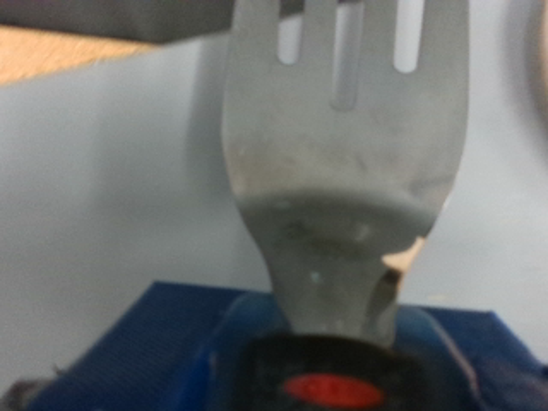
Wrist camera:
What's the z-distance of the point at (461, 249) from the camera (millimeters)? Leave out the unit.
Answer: 119
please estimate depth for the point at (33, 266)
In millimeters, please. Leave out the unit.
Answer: 113
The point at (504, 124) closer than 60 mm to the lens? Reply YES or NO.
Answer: NO
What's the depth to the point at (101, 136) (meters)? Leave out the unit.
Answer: 0.120
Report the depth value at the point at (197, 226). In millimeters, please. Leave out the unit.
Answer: 114
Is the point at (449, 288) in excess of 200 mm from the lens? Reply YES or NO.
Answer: NO
